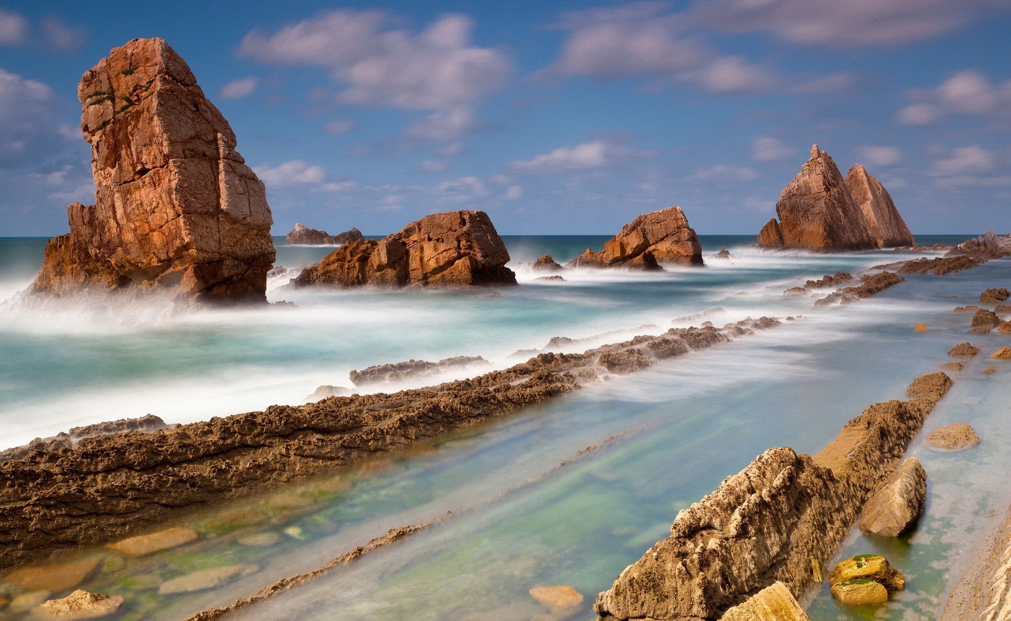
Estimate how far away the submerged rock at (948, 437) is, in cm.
494.1
